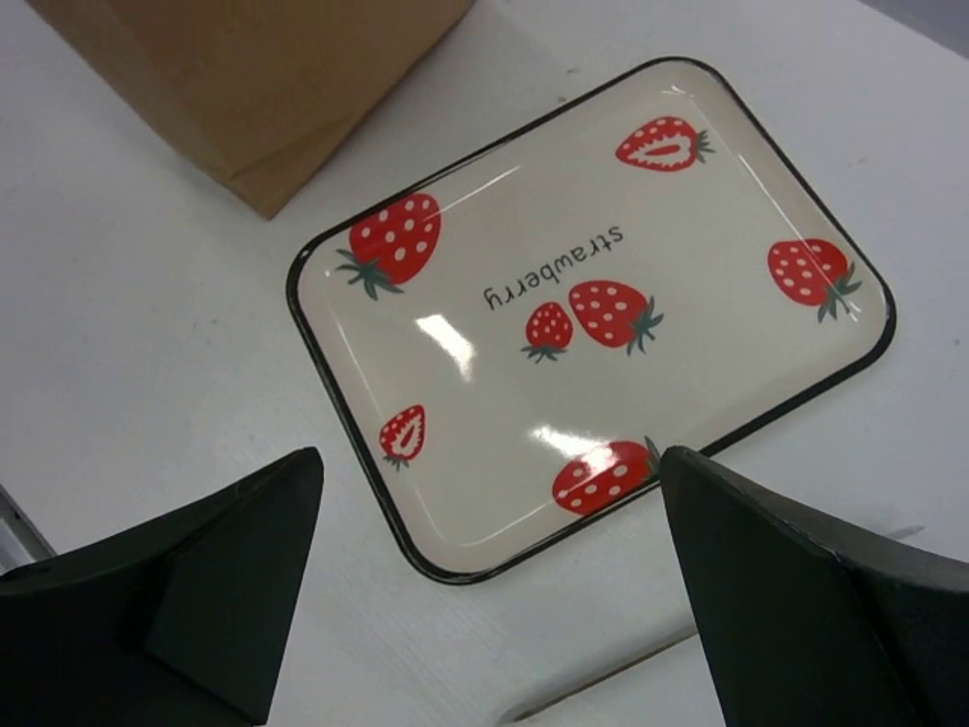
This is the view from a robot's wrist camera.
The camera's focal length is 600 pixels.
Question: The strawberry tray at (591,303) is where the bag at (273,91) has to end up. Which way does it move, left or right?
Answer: Right.

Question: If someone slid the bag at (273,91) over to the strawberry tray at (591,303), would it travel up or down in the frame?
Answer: Down.

